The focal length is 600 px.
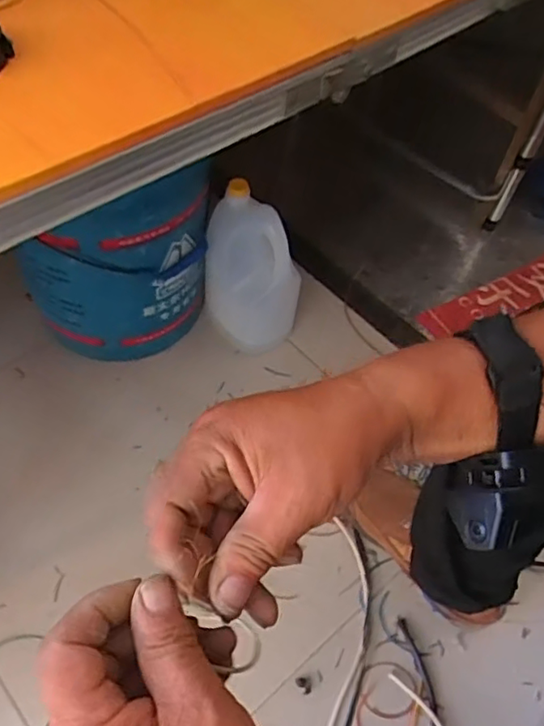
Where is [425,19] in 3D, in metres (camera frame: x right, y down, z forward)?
(0.121, -0.271, 0.502)

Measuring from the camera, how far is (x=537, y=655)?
0.726 metres

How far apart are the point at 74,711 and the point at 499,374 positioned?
9.33 inches

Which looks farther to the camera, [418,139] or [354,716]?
[418,139]

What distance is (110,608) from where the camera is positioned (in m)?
0.237

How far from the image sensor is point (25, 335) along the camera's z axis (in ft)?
3.207

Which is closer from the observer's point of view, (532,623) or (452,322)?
(532,623)

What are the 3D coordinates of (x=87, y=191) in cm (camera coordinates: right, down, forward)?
(-11.6, -10.6, 37.8)

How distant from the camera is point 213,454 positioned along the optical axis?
0.861 ft

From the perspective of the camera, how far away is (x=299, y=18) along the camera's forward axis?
0.521 meters

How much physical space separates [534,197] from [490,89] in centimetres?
21.3

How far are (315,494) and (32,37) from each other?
14.52 inches

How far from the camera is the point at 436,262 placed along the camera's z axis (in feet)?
3.434

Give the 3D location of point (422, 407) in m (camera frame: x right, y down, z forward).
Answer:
(0.071, 0.022, 0.288)

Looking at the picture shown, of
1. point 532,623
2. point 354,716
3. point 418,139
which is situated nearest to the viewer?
point 354,716

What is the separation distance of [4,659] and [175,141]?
2.004ft

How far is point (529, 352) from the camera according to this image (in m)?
0.298

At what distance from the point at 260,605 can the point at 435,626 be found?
55.8 centimetres

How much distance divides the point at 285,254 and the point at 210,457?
57.5cm

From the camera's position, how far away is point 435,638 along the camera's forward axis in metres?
0.729

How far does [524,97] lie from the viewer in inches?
48.45

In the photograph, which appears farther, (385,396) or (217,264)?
(217,264)

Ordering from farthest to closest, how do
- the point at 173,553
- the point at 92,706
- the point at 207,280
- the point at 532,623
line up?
the point at 207,280
the point at 532,623
the point at 173,553
the point at 92,706
